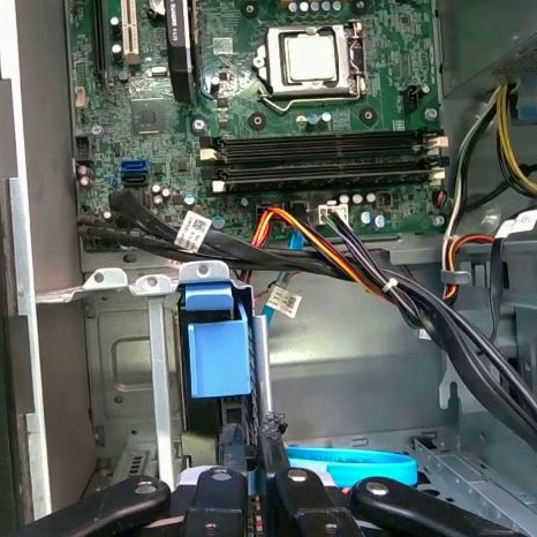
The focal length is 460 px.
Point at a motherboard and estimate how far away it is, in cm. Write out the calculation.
Location: (229, 101)
Edges: (74, 111), (438, 111)
Size in the image = 438 - 74 = 364 px
Physical size ≈ 24.3 cm
Distance = focal length * physical size / size in the image = 460 * 24.3 / 364 = 30.7 cm
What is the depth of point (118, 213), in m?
0.29
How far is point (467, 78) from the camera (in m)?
0.29
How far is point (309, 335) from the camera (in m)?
0.32
